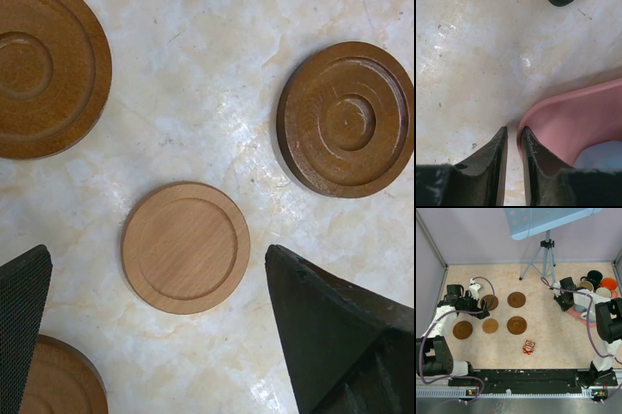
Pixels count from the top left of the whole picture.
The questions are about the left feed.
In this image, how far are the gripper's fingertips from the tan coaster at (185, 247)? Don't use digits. four inches
